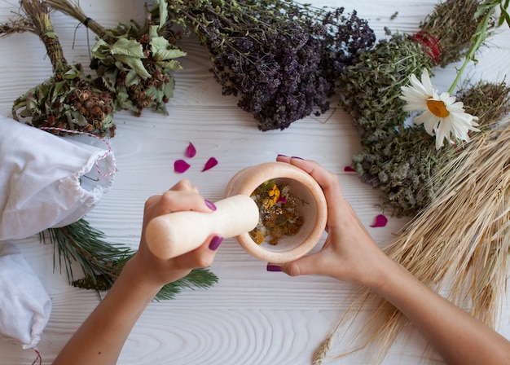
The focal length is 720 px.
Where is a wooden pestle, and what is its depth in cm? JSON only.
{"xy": [200, 226], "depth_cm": 66.1}
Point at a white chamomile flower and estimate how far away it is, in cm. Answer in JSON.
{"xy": [437, 111], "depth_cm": 87.2}
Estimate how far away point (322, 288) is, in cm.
95.0
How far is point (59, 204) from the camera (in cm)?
85.4
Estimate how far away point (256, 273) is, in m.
0.95
